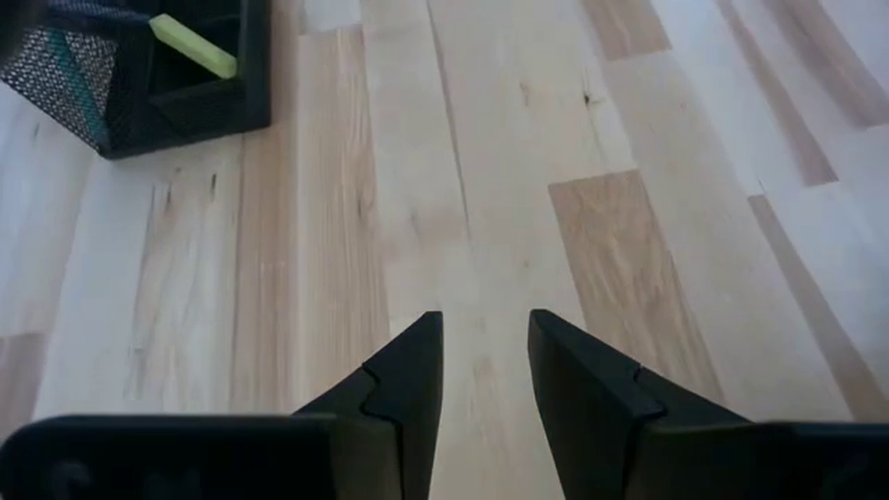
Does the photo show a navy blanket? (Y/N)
N

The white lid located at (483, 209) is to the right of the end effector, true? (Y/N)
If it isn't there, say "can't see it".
can't see it

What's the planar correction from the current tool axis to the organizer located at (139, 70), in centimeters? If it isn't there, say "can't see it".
left: 17.5 cm and up: 6.7 cm

